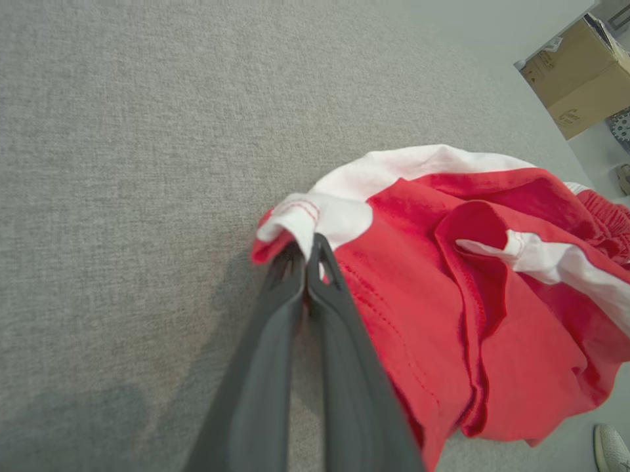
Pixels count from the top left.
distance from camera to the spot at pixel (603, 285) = 7.6 inches
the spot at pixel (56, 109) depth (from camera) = 4.3 inches
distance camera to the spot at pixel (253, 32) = 7.2 inches
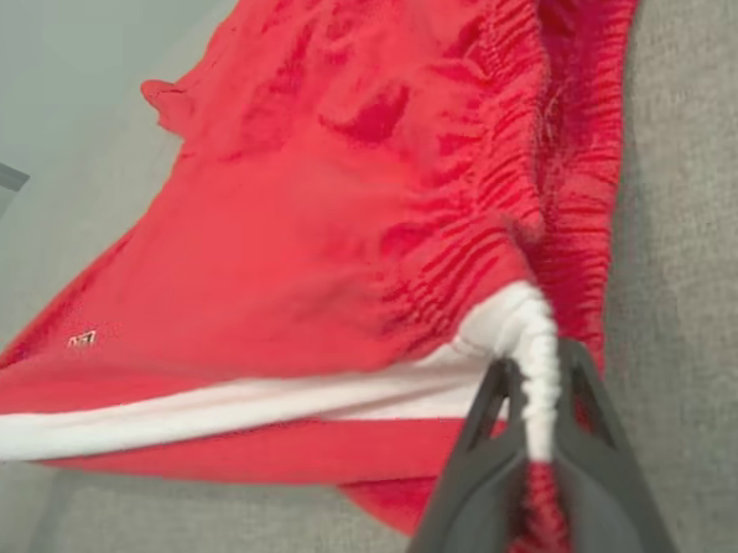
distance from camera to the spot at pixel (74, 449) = 9.0 inches
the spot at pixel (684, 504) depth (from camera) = 4.4 inches
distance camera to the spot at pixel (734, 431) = 4.2 inches
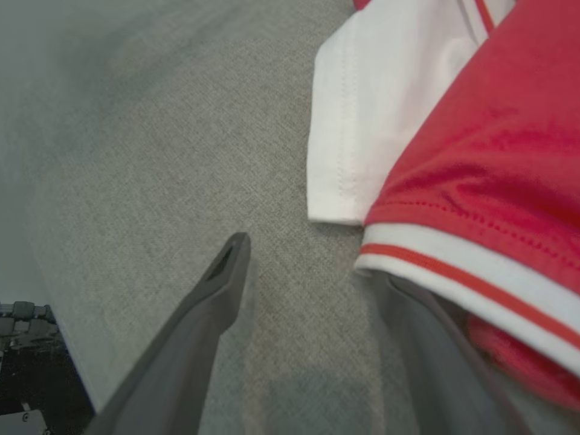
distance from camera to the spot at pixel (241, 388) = 4.5 inches
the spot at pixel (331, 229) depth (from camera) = 5.1 inches
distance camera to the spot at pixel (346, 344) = 4.3 inches
